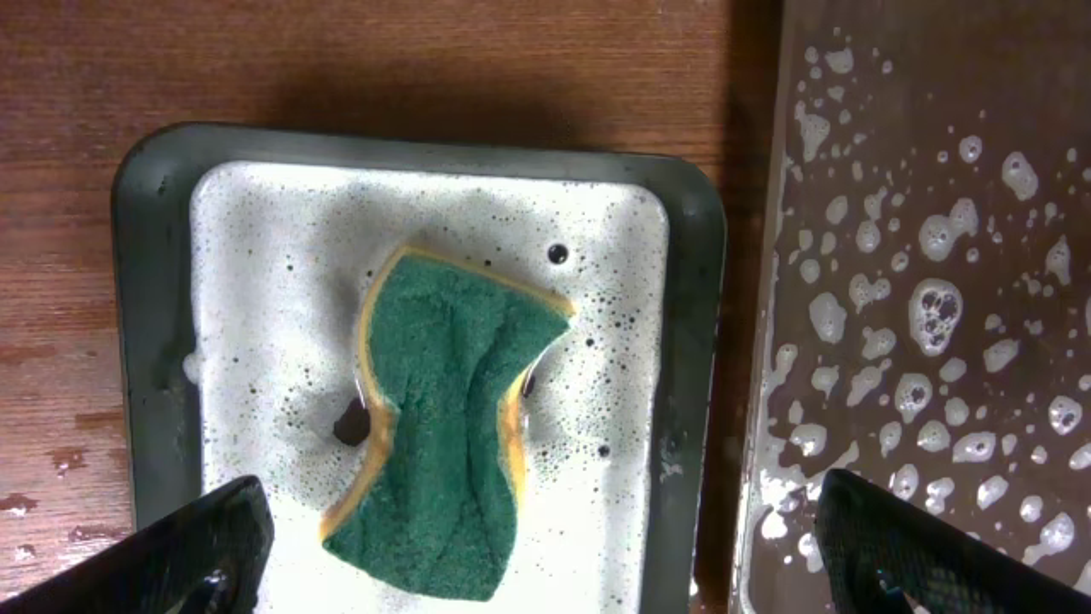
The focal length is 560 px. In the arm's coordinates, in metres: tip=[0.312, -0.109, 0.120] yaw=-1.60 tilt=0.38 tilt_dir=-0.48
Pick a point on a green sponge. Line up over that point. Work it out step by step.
Green sponge: pixel (461, 326)
Where the gripper would land: (497, 374)
Error right in the picture ≈ -0.012 m
Error up in the picture ≈ 0.017 m
Picture right, in the arm's axes = (cos(yaw), sin(yaw)) = (cos(-1.60), sin(-1.60)) = (-0.029, -1.000)
Picture up, in the arm's axes = (-sin(yaw), cos(yaw)) = (1.000, -0.029)
Move = error right × picture right + error up × picture up = -0.012 × (-0.029, -1.000) + 0.017 × (1.000, -0.029) = (0.017, 0.012) m
Target = tip + move = (0.312, -0.109) + (0.017, 0.012) = (0.329, -0.097) m
Distance to move = √(0.017² + 0.012²) = 0.021 m
Already lined up (within 0.02 m)? 0.021 ≥ 0.02, so no
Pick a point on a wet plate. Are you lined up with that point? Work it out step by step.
Wet plate: pixel (297, 227)
Where the gripper would land: (497, 374)
Error right in the picture ≈ -0.069 m
Error up in the picture ≈ 0.049 m
Picture right, in the arm's axes = (cos(yaw), sin(yaw)) = (cos(-1.60), sin(-1.60)) = (-0.029, -1.000)
Picture up, in the arm's axes = (-sin(yaw), cos(yaw)) = (1.000, -0.029)
Move = error right × picture right + error up × picture up = -0.069 × (-0.029, -1.000) + 0.049 × (1.000, -0.029) = (0.051, 0.068) m
Target = tip + move = (0.312, -0.109) + (0.051, 0.068) = (0.363, -0.041) m
Distance to move = √(0.051² + 0.068²) = 0.085 m
Lined up (within 0.02 m)? 0.085 ≥ 0.02, so no
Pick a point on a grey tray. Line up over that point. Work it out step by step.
Grey tray: pixel (173, 159)
Where the gripper would land: (497, 374)
Error right in the picture ≈ -0.099 m
Error up in the picture ≈ 0.069 m
Picture right, in the arm's axes = (cos(yaw), sin(yaw)) = (cos(-1.60), sin(-1.60)) = (-0.029, -1.000)
Picture up, in the arm's axes = (-sin(yaw), cos(yaw)) = (1.000, -0.029)
Move = error right × picture right + error up × picture up = -0.099 × (-0.029, -1.000) + 0.069 × (1.000, -0.029) = (0.072, 0.097) m
Target = tip + move = (0.312, -0.109) + (0.072, 0.097) = (0.384, -0.012) m
Distance to move = √(0.072² + 0.097²) = 0.121 m
Already lined up (within 0.02 m)? 0.121 ≥ 0.02, so no
